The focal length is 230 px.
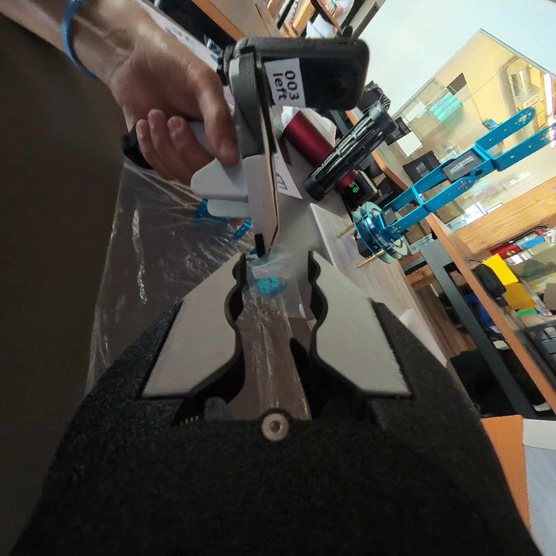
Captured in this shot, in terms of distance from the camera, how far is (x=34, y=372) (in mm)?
127

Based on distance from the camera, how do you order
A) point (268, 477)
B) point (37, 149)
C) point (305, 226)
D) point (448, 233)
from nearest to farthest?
point (268, 477), point (37, 149), point (305, 226), point (448, 233)

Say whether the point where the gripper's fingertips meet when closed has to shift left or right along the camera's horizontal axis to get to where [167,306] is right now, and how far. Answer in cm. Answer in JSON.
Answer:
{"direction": "left", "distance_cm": 8.9}

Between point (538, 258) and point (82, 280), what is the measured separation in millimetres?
5077

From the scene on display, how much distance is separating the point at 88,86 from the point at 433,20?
6.717 m

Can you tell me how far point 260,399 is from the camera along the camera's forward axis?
0.199 metres

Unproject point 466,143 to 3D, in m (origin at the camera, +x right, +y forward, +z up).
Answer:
(3.070, 3.789, 2.185)

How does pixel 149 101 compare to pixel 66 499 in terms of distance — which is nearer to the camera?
pixel 66 499

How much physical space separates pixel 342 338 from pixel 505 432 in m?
0.424

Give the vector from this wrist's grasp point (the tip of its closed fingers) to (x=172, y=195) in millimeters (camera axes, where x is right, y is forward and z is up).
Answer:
(-112, 98, 73)

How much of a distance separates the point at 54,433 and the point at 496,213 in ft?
9.266

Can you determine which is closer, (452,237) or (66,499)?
(66,499)

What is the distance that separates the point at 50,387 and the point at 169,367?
4.53 inches

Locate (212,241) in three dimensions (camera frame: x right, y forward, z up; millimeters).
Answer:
(-71, 255, 40)

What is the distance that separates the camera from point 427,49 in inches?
168.02

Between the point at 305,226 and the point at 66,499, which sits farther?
the point at 305,226

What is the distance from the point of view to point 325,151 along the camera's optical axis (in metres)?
0.554

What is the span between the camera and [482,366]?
1.422 metres

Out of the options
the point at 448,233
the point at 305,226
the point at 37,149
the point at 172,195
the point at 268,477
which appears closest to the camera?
the point at 268,477

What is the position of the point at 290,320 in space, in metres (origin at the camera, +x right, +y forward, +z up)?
(0.014, 0.268, -0.049)

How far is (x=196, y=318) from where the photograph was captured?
0.281 feet

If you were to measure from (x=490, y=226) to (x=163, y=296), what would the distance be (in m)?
2.717

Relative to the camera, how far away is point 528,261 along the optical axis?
10.984 ft

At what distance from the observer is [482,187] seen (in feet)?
11.412

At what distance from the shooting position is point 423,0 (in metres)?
4.428

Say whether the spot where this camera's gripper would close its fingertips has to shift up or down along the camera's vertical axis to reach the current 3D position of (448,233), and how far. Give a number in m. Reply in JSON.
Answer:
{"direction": "up", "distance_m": 0.214}

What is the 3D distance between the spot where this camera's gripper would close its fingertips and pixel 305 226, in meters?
0.267
